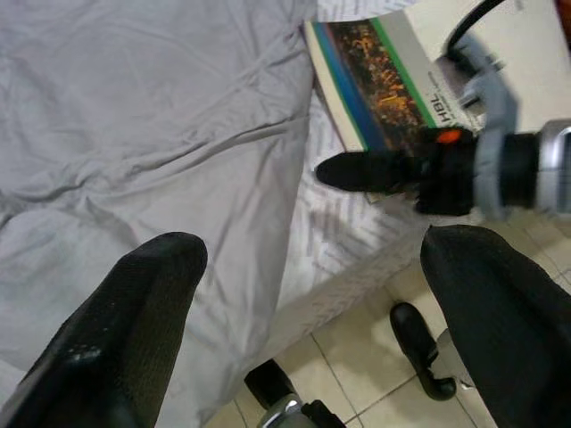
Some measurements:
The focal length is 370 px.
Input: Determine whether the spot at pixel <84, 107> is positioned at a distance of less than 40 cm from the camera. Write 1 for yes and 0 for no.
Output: 1
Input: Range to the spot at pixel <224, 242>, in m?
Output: 0.271 m.
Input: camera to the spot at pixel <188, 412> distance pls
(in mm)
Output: 239 mm.
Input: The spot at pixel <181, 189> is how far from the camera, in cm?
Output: 28.6 cm.
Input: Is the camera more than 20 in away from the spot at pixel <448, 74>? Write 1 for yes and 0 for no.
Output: 0
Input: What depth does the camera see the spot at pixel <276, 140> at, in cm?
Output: 31.2 cm.
